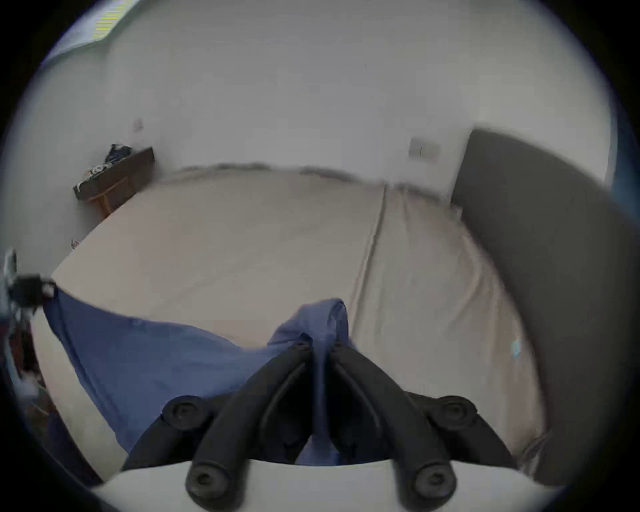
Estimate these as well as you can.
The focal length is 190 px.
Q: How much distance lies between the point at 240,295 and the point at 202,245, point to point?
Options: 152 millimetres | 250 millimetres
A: 250 millimetres
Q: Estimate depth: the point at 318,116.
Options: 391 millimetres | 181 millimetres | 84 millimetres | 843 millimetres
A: 843 millimetres
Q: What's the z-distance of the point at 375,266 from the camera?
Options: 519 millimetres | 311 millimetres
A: 519 millimetres
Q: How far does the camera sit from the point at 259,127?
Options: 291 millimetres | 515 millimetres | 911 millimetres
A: 911 millimetres
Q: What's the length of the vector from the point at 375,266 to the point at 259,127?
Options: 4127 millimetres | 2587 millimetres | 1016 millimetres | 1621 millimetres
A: 1016 millimetres
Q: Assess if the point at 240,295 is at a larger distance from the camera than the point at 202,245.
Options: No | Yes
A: No
